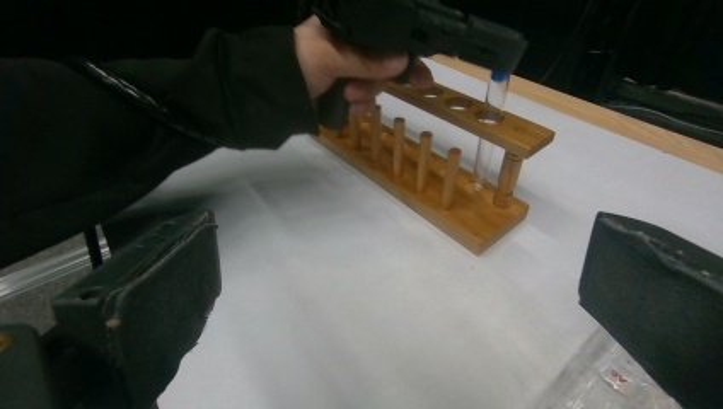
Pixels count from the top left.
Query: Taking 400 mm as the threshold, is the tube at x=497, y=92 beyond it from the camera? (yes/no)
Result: no
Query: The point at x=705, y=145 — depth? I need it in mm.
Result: approx. 435 mm
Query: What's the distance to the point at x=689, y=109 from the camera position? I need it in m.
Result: approx. 1.676 m
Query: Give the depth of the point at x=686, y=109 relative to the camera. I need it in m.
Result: approx. 1.678 m
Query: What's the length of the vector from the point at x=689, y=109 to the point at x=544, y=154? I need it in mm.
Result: approx. 1864 mm
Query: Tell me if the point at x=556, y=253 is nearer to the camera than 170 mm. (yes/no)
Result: no
